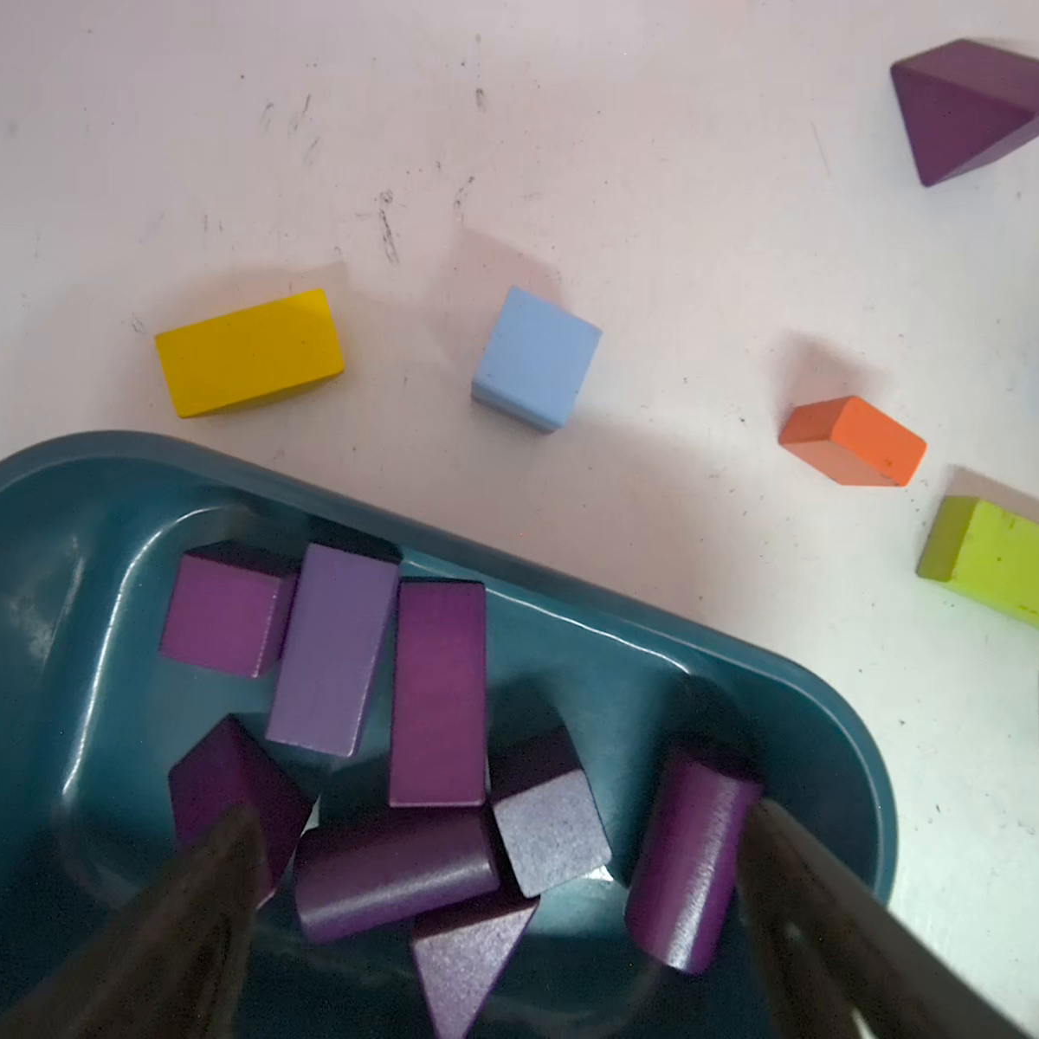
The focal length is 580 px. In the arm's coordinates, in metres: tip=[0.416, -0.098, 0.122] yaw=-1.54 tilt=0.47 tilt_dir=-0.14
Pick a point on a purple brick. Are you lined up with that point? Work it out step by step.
Purple brick: pixel (348, 586)
Going straight down, the gripper lands at: (473, 675)
Error right in the image ≈ -0.039 m
Error up in the image ≈ 0.027 m
Image right, in the arm's axes = (cos(yaw), sin(yaw)) = (cos(-1.54), sin(-1.54)) = (0.031, -1.000)
Image up, in the arm's axes = (-sin(yaw), cos(yaw)) = (1.000, 0.031)
Move = error right × image right + error up × image up = -0.039 × (0.031, -1.000) + 0.027 × (1.000, 0.031) = (0.026, 0.040) m
Target = tip + move = (0.416, -0.098) + (0.026, 0.040) = (0.442, -0.058) m
Length of the move = √(0.026² + 0.040²) = 0.048 m
Lined up (within 0.02 m)? 0.048 ≥ 0.02, so no
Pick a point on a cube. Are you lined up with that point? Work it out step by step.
Cube: pixel (538, 351)
Going straight down, the gripper lands at: (473, 675)
Error right in the image ≈ 0.018 m
Error up in the image ≈ 0.092 m
Image right, in the arm's axes = (cos(yaw), sin(yaw)) = (cos(-1.54), sin(-1.54)) = (0.031, -1.000)
Image up, in the arm's axes = (-sin(yaw), cos(yaw)) = (1.000, 0.031)
Move = error right × image right + error up × image up = 0.018 × (0.031, -1.000) + 0.092 × (1.000, 0.031) = (0.093, -0.015) m
Target = tip + move = (0.416, -0.098) + (0.093, -0.015) = (0.509, -0.113) m
Length of the move = √(0.093² + (-0.015)²) = 0.094 m
Lined up (within 0.02 m)? 0.094 ≥ 0.02, so no
